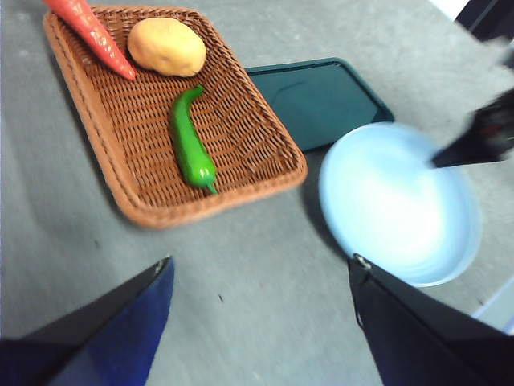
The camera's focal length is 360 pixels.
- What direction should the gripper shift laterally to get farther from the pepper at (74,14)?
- Right.
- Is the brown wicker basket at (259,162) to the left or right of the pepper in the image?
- Right.
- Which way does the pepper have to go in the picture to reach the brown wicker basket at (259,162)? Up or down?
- Down.
